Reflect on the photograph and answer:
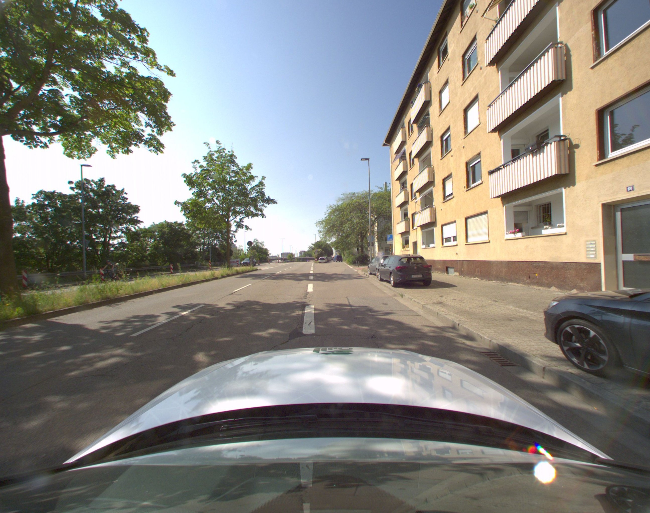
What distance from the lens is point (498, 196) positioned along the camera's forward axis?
33.5 ft

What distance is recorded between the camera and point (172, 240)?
3662 cm

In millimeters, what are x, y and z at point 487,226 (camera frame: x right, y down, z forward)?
(7326, -1323, 11285)

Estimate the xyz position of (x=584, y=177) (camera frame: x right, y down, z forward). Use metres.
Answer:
(7.09, -2.13, 6.76)

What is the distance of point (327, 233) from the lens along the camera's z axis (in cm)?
4122

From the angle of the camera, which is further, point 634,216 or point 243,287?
point 243,287

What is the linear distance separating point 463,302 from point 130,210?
36.0m

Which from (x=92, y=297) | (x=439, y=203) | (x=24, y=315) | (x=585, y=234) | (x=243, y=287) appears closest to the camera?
(x=24, y=315)

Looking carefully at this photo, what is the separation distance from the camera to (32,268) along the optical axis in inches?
744

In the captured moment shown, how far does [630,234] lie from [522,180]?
3097 millimetres

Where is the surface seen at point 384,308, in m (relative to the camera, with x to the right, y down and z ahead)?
(1.61, 1.55, 7.09)

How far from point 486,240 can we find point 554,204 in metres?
2.70

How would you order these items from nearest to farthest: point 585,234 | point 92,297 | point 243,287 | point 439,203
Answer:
point 585,234, point 92,297, point 243,287, point 439,203

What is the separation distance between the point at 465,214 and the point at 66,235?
3179 centimetres

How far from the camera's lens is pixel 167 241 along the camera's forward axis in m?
34.7

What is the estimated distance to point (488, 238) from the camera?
36.7ft

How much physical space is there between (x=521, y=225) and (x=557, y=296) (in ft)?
29.8

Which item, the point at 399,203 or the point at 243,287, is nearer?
the point at 243,287

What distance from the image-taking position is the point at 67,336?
16.1ft

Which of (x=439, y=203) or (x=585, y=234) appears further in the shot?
(x=439, y=203)

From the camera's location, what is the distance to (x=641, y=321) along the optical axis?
2357 millimetres

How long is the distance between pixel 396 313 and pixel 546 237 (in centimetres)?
597

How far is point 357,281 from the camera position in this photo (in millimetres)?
14582
